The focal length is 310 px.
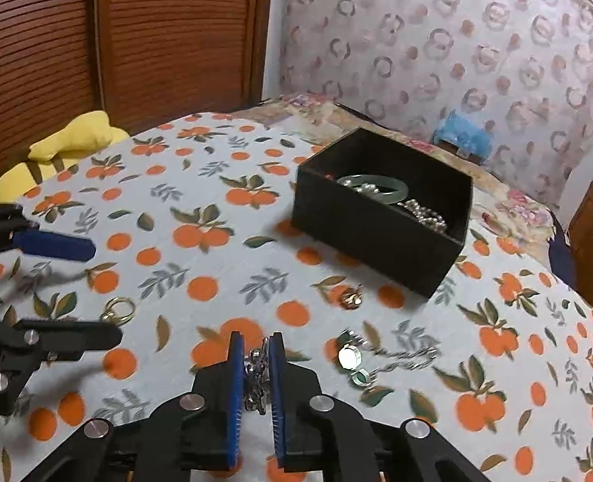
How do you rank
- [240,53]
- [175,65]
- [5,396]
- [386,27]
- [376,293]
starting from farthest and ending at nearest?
[386,27] > [240,53] > [175,65] > [376,293] > [5,396]

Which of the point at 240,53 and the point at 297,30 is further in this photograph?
the point at 297,30

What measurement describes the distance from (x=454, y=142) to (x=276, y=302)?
6.235ft

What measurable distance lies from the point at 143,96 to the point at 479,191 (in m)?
1.276

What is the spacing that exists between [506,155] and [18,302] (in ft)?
7.457

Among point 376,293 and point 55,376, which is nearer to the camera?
point 55,376

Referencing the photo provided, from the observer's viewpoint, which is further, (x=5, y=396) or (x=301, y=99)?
(x=301, y=99)

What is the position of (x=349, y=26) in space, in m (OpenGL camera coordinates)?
(0.409, 1.456, -1.709)

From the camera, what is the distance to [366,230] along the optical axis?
0.217m

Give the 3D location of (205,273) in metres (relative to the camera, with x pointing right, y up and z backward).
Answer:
(-0.063, -0.022, -0.207)

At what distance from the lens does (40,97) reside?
1.792ft

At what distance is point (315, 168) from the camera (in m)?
0.243

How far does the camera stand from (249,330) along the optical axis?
17.9cm

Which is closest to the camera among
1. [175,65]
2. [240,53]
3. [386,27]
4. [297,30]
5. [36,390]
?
[36,390]

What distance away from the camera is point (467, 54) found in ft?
4.795

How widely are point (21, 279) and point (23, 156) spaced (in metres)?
0.459

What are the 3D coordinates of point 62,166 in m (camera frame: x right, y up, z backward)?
(-0.473, 0.169, -0.492)

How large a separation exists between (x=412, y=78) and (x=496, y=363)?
2039 mm

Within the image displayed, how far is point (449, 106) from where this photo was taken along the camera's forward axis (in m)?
1.716

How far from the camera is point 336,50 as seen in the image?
1.854 metres

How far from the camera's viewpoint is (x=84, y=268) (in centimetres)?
19.2

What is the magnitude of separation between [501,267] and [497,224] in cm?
81.3

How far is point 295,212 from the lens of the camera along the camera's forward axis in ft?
0.804
